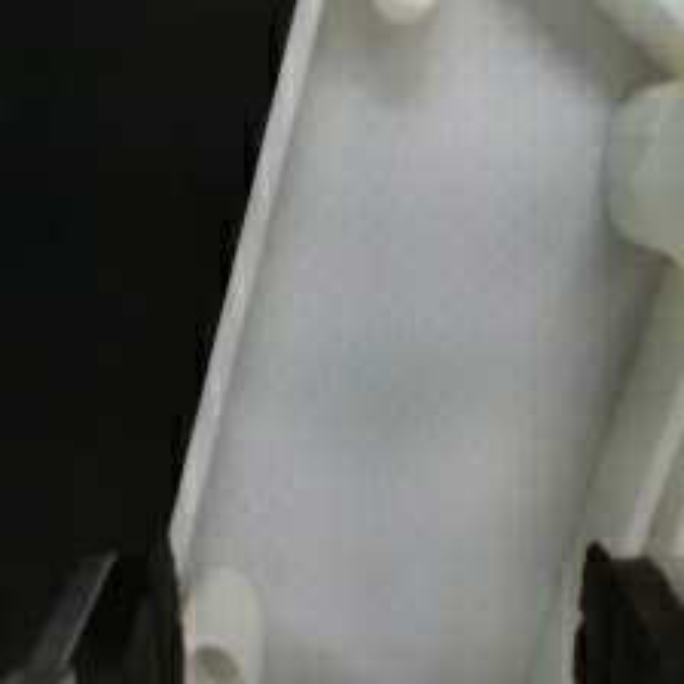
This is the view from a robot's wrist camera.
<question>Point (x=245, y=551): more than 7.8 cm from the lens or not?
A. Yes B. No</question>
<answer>A.</answer>
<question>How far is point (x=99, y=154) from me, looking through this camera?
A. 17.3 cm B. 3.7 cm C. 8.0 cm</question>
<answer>A.</answer>
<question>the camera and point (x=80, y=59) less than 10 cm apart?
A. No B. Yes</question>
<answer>A.</answer>
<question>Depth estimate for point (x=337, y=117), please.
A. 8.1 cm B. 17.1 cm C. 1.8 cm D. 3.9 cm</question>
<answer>B.</answer>
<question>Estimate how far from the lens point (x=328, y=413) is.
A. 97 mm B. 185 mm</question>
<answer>B.</answer>
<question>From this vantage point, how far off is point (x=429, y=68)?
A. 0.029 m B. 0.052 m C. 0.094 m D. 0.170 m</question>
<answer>D.</answer>
